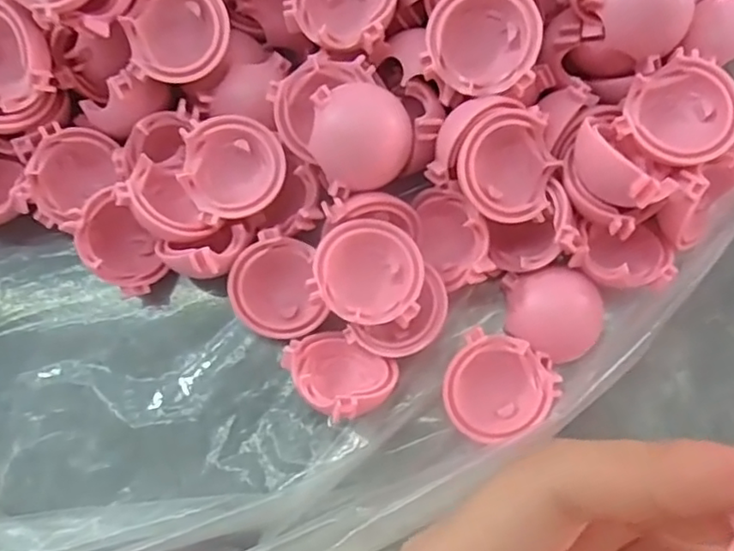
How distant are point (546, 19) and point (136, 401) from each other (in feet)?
0.56

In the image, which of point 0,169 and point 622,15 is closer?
point 622,15

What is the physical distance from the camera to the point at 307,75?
6.96 inches

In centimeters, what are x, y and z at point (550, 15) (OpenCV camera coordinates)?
(5.6, -7.9, 19.0)

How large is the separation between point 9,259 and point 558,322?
0.17 meters

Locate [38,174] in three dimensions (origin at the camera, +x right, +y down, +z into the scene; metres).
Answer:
(-0.098, -0.030, 0.187)

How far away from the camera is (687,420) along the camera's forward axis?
0.19 metres

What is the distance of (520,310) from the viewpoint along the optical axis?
7.13 inches

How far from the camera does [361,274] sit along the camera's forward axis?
0.578 feet

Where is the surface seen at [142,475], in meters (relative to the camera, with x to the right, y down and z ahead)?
(-0.065, 0.058, 0.183)

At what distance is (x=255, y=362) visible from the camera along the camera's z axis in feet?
0.63

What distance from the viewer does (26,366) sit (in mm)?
193

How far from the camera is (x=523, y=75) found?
16.5 cm

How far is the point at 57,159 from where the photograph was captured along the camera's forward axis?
0.631 ft

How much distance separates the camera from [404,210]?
0.18 meters

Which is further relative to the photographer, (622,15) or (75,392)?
(75,392)

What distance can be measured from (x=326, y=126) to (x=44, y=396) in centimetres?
11.7

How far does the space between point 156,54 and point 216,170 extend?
37 mm

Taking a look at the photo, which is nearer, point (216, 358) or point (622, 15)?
point (622, 15)

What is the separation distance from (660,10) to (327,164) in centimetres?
9.9

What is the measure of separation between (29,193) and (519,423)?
158 mm
